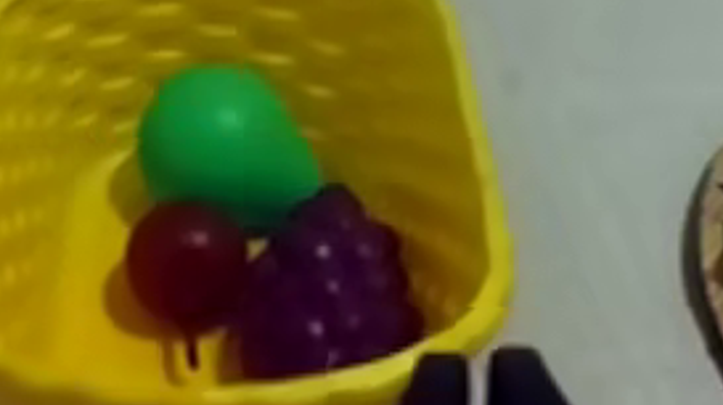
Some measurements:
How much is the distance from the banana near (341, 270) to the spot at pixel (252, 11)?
I'd need a view that shows the banana, and this one doesn't.
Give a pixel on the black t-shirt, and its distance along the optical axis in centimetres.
I can't find the black t-shirt in this picture.
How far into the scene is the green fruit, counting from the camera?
The estimated depth of the green fruit from the camera is 40.3 cm.
